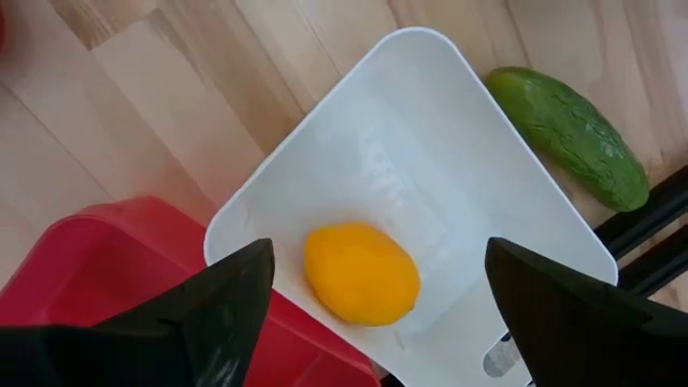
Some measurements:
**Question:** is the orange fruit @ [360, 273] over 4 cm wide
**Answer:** yes

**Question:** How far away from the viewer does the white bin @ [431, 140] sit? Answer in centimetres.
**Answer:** 23.5 cm

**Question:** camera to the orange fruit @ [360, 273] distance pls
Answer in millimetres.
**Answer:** 196 mm

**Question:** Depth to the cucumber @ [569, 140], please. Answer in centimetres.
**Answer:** 22.1 cm

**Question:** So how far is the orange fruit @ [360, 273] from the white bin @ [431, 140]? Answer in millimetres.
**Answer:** 102 mm

